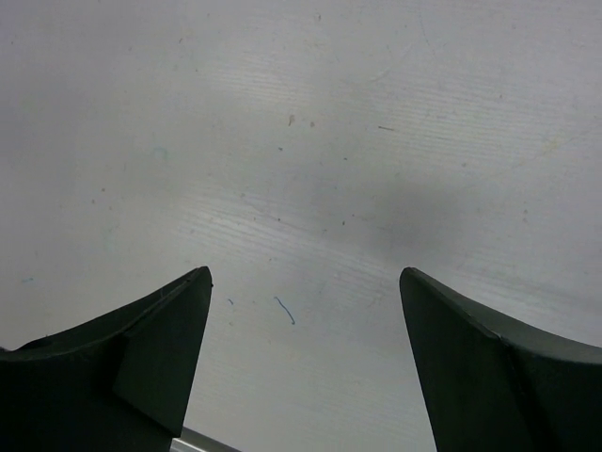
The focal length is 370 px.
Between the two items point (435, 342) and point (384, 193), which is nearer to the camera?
point (435, 342)

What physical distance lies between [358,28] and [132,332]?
217mm

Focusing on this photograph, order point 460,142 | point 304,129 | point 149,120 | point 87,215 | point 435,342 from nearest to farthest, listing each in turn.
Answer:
point 435,342 → point 460,142 → point 304,129 → point 149,120 → point 87,215

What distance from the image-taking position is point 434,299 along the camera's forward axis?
0.372 feet

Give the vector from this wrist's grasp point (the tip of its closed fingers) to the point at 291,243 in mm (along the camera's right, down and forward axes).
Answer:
(-11, -10, 112)

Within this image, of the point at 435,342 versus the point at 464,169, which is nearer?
the point at 435,342

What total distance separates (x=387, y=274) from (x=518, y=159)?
0.342ft

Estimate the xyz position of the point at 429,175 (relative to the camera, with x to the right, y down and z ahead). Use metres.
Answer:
(0.074, -0.035, 0.228)

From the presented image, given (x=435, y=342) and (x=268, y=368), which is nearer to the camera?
(x=435, y=342)

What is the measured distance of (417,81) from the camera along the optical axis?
22.1 cm

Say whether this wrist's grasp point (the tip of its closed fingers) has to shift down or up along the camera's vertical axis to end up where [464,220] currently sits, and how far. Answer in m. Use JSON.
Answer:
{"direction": "up", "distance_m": 0.025}

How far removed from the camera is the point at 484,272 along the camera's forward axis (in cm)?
22.8

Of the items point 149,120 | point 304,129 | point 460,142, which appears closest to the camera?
point 460,142

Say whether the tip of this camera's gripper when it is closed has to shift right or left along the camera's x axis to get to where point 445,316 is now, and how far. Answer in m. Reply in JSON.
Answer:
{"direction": "right", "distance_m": 0.040}

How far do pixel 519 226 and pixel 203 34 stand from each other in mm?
242

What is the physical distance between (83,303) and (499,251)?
340 millimetres

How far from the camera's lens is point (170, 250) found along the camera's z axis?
0.29m

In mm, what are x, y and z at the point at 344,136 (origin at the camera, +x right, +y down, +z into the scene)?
(23, -62, 238)

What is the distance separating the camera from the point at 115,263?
1.018 ft

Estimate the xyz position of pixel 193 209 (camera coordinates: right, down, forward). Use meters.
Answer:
(-0.087, -0.017, 0.280)

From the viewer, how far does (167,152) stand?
10.94 inches

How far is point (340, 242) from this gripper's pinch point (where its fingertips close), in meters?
0.10

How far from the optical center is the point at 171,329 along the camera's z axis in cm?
10.5

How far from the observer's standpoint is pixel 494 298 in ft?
0.75

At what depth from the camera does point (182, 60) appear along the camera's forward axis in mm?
262

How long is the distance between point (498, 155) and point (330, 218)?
0.11 metres
